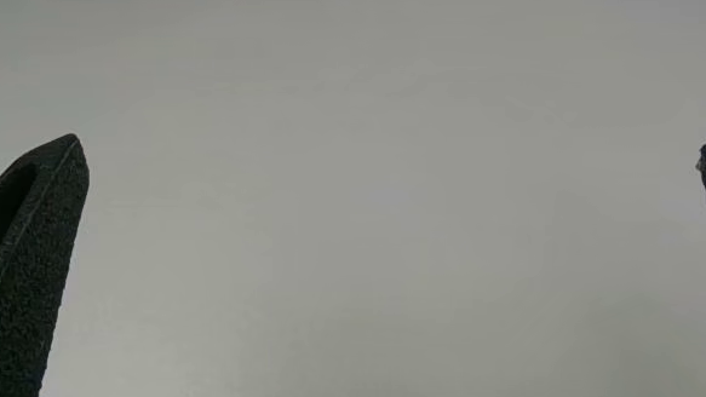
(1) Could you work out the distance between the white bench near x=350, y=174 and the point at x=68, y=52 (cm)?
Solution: 16.8 cm
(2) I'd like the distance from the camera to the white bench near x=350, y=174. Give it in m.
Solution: 0.311 m
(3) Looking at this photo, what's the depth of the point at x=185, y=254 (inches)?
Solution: 11.1 in
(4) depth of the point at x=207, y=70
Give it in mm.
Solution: 366 mm
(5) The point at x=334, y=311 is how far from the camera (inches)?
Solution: 10.3 in
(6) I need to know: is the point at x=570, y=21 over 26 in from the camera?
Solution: no
